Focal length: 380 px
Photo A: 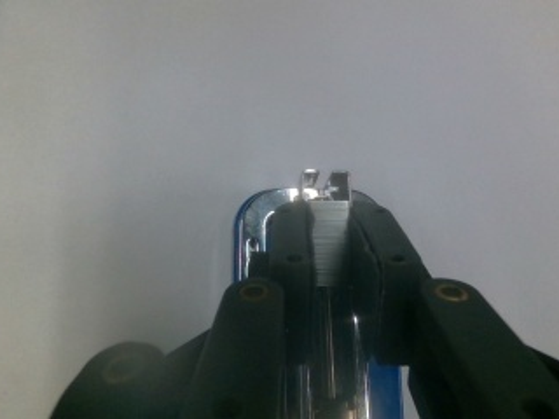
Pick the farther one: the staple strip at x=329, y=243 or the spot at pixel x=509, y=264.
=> the spot at pixel x=509, y=264
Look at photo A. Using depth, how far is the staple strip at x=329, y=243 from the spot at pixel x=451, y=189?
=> around 9cm
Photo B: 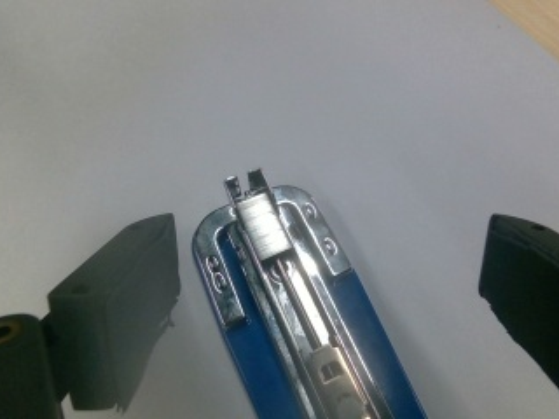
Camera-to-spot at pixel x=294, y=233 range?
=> around 15cm
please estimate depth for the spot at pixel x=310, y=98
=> around 21cm
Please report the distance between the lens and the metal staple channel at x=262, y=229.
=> around 13cm
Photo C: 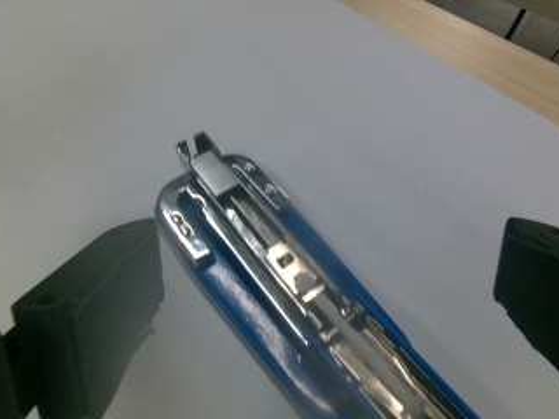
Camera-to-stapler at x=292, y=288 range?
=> around 14cm
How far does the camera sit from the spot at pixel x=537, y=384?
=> around 14cm
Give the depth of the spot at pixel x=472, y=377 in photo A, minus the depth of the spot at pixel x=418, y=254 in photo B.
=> -11cm
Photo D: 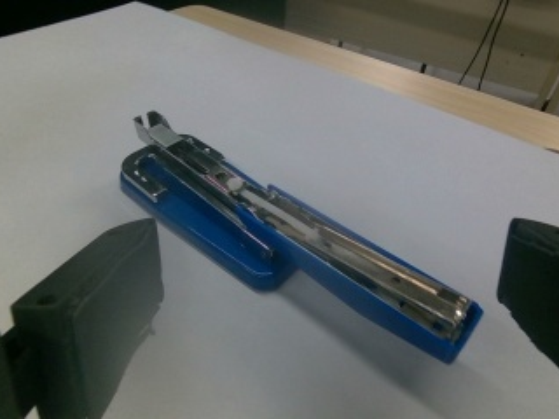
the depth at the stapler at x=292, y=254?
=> around 17cm
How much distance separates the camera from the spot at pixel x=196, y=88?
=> around 34cm
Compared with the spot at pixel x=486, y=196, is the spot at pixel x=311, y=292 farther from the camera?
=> no
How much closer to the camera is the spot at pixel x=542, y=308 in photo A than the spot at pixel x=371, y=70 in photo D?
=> 27cm
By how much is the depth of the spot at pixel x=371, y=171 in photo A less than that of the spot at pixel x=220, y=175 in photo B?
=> 3cm
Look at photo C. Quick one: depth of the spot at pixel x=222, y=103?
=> around 25cm
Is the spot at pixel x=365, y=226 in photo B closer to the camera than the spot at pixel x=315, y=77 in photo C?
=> yes
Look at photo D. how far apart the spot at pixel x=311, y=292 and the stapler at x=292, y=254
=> around 3cm
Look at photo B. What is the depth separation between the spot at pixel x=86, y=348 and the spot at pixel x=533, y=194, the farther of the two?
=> around 11cm
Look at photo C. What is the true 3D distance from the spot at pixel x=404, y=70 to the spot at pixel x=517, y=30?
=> around 120cm
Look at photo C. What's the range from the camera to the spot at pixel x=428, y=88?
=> around 25cm
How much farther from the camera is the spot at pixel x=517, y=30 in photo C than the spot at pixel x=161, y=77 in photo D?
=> 79cm
